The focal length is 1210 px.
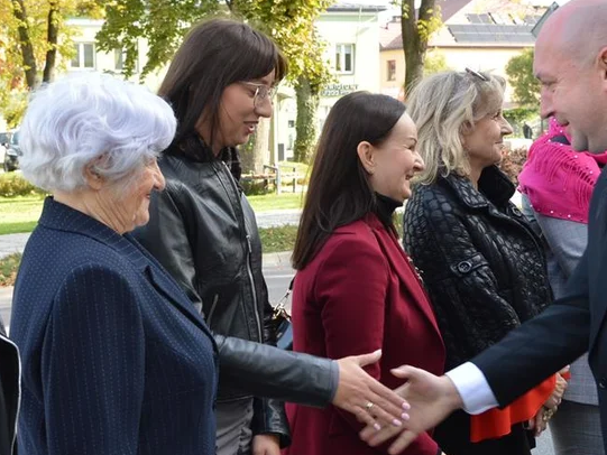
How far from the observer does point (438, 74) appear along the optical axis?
4226mm

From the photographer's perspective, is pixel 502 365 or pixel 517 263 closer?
pixel 502 365

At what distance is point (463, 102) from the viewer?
4.06m

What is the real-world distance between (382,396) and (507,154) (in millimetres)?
2416

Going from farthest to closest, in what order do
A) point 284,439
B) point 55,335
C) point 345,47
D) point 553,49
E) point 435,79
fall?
1. point 345,47
2. point 435,79
3. point 284,439
4. point 553,49
5. point 55,335

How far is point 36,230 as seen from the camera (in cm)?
266

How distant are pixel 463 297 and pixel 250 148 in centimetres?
2917

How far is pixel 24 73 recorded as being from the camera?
31254 millimetres

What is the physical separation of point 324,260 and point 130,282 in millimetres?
1142

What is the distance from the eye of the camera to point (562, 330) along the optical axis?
3.25 meters

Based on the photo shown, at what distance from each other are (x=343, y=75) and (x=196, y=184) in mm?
71203

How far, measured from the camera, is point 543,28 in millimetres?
2917

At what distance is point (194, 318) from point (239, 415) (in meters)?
0.78

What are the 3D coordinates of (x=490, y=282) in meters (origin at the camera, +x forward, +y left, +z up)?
(3.85, -0.59, -0.18)

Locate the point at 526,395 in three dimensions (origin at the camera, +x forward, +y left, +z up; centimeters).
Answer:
(388, -71, -53)

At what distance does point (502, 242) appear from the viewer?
3958 millimetres

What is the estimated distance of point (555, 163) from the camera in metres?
4.32

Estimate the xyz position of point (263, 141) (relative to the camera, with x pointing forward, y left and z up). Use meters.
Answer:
(38.39, 1.28, 2.71)

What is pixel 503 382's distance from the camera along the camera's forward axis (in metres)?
3.36

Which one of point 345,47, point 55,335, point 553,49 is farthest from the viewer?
point 345,47

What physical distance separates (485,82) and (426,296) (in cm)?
84

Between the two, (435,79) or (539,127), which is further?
(539,127)

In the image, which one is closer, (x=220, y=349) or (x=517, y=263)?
(x=220, y=349)
